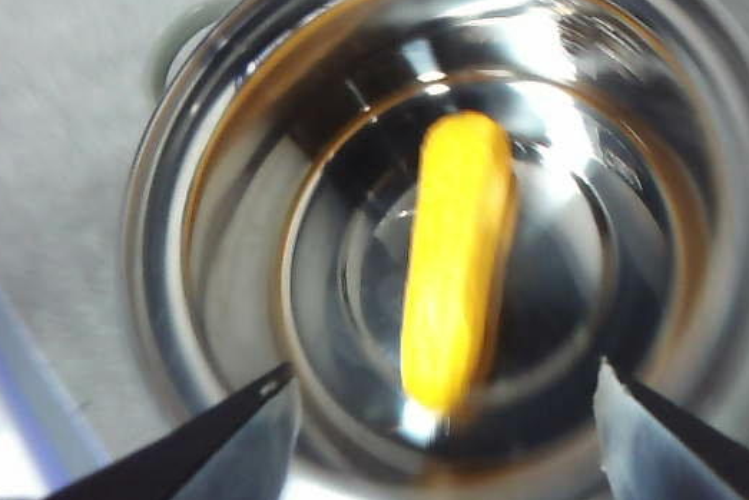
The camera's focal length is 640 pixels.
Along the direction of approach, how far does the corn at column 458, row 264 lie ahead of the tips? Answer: Roughly 12.9 centimetres.
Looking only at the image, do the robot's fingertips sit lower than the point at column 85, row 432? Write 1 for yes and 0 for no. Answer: 0.
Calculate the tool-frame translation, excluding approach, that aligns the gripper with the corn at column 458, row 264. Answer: 0.5 centimetres to the right; 2.7 centimetres down.
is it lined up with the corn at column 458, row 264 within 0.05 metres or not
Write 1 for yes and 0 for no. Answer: 1
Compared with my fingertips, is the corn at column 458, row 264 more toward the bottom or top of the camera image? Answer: Top.
